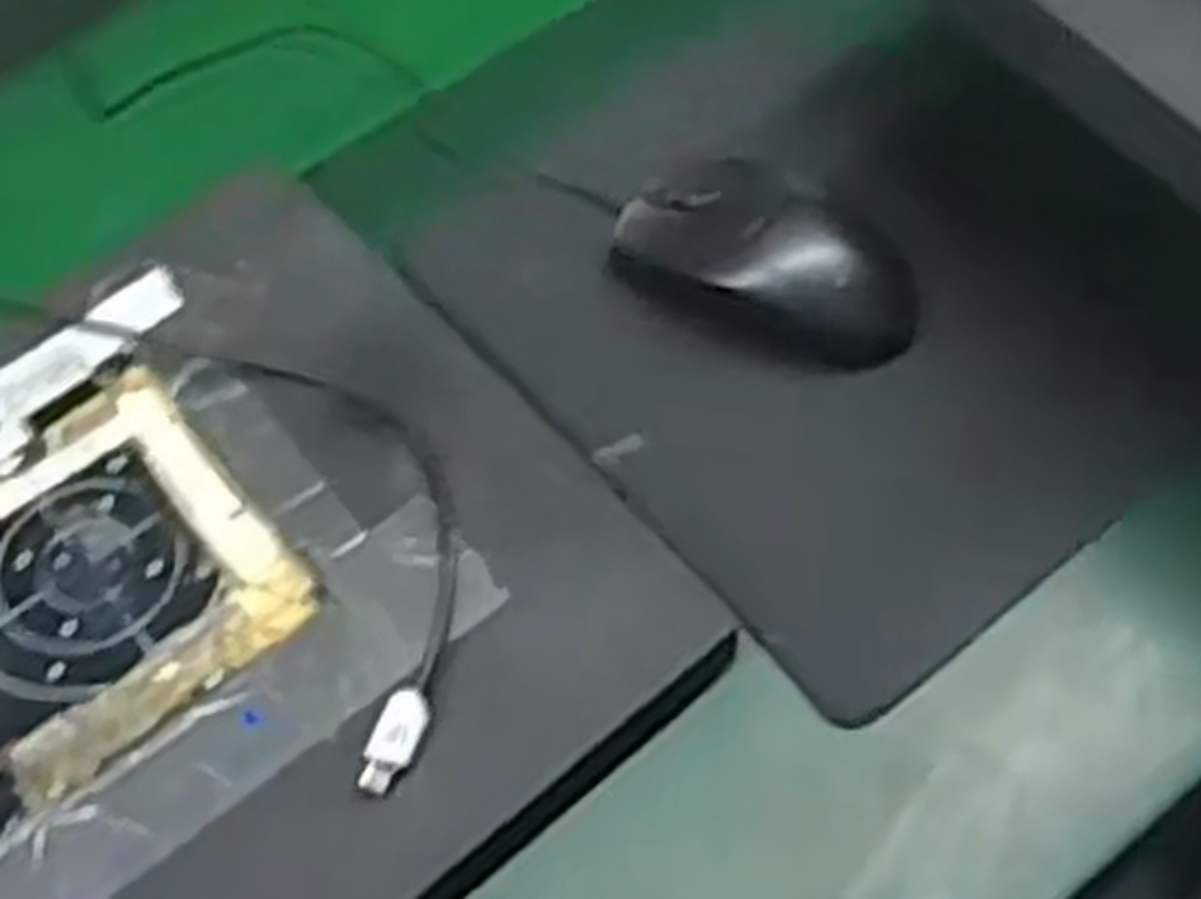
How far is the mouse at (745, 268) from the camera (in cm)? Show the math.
Opposite edges: (629, 200), (917, 333)
Physical size ≈ 12.1 cm
Size in the image = √((917 - 629)² + (333 - 200)²) = 317 px
Focal length ≈ 1560 px
Depth = focal length · physical size / size in the image = 1560 · 12.1 / 317 = 59.5 cm
